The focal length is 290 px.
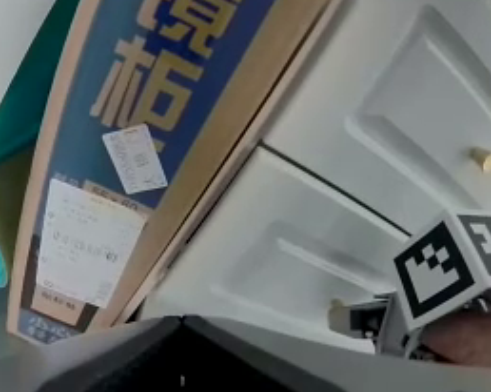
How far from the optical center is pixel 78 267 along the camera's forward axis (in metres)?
0.295

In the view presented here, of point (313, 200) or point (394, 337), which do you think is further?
point (313, 200)

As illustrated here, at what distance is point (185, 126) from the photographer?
21.7 centimetres

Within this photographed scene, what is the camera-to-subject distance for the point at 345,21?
19.8 centimetres

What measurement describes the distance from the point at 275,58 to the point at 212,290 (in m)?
0.278

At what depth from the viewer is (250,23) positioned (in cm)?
18.1

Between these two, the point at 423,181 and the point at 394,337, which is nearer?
the point at 394,337

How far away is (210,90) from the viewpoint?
204 mm

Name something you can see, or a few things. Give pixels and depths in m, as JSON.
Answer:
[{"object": "cardboard box", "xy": [172, 76], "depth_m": 0.194}]

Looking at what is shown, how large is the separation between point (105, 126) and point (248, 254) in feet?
0.672

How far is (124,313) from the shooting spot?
1.188 feet

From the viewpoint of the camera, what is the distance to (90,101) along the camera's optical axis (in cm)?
19.4

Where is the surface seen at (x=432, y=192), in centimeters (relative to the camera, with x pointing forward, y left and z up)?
(28.9, -19.7, 0.1)

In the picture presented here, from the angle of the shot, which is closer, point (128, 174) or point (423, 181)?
point (128, 174)

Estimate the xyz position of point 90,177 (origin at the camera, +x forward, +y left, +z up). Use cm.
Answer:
(23.1, 13.7, 1.6)

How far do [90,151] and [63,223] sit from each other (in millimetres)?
96

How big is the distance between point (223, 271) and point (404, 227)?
20.8 centimetres

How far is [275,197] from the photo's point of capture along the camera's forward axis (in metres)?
0.285
